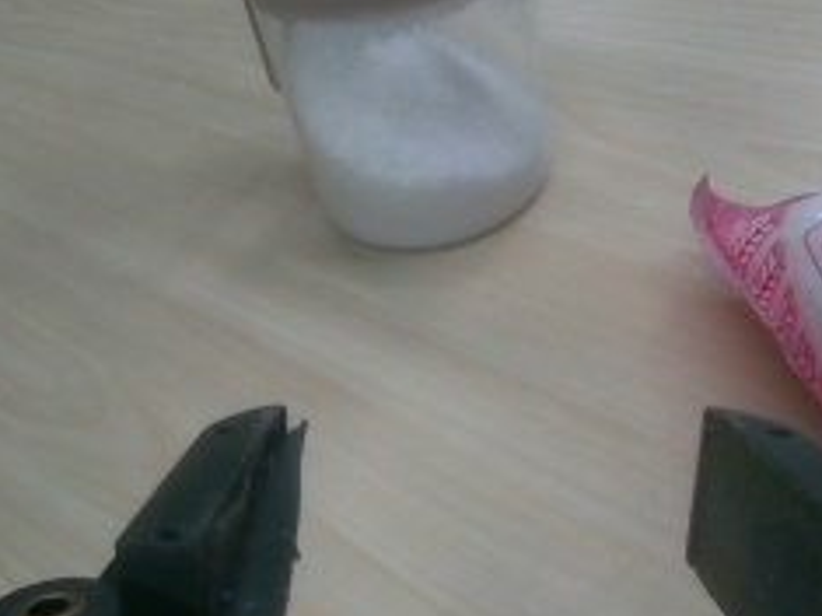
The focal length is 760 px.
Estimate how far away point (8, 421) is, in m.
0.227
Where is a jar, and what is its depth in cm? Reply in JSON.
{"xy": [404, 75], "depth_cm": 19.5}
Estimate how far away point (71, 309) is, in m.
0.257
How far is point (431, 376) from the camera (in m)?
0.207
